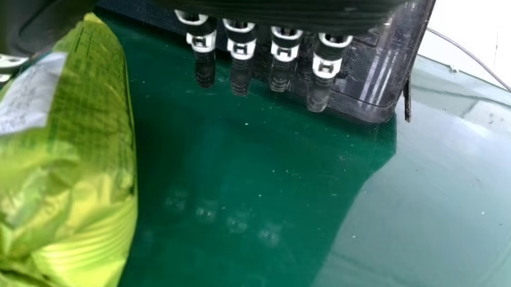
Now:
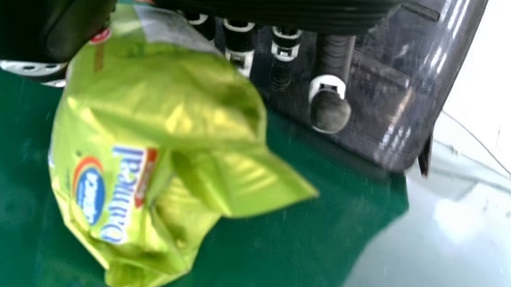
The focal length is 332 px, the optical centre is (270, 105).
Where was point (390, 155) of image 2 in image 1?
[368, 111]
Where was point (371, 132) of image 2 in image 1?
[348, 93]
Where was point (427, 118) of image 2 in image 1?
[400, 72]
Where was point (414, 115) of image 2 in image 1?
[386, 70]
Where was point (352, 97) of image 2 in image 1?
hidden
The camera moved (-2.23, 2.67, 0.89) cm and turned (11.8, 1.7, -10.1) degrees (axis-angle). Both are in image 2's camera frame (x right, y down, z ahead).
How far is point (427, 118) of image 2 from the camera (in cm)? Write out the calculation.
In image 1: (400, 72)
Lens distortion: too large to triangulate
Depth ≈ 19.4 cm
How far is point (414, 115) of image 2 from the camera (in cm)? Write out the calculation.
In image 1: (386, 70)
Lens distortion: too large to triangulate
Depth ≈ 19.5 cm
